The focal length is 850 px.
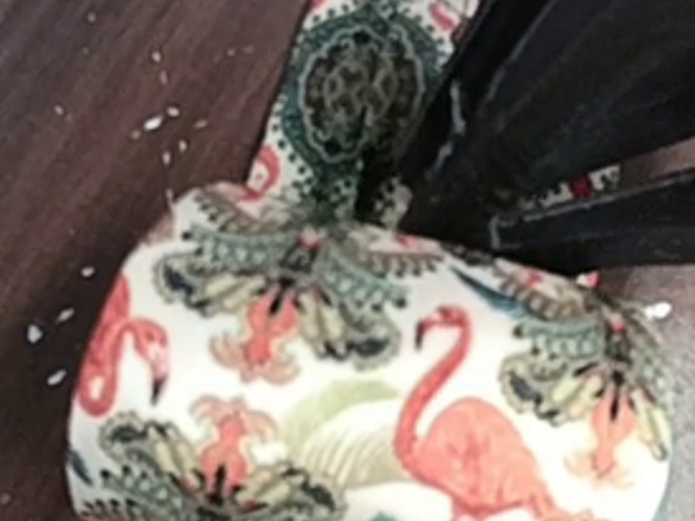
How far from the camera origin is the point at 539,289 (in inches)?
3.87

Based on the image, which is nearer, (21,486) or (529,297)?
(529,297)

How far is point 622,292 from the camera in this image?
175 mm

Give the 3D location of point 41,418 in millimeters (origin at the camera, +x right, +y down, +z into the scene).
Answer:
(-58, 31, 155)

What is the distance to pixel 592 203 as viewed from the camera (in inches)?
5.11

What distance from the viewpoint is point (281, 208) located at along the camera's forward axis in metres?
0.105

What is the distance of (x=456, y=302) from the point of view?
3.70 inches

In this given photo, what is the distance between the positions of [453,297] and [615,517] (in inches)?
1.19

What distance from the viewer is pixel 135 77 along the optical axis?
0.180 meters

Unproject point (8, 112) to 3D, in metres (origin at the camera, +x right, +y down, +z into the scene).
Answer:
(-0.074, -0.031, 0.174)

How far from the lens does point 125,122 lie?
0.579 ft

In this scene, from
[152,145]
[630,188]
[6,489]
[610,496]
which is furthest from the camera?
[152,145]

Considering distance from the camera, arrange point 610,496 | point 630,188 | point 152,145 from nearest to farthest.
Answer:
point 610,496 → point 630,188 → point 152,145

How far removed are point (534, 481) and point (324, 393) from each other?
2.4cm

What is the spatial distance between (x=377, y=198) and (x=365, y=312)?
0.080 meters

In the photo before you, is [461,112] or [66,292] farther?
[66,292]

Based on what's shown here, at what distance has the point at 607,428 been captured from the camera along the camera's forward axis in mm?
86

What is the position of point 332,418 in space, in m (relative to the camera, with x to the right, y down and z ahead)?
(-0.002, 0.016, 0.088)

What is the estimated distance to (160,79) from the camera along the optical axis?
0.593 ft

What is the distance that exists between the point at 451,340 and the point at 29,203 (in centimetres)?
11.1

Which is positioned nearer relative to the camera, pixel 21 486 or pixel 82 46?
pixel 21 486

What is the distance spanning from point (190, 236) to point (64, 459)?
0.077 meters

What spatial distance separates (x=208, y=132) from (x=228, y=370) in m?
0.098
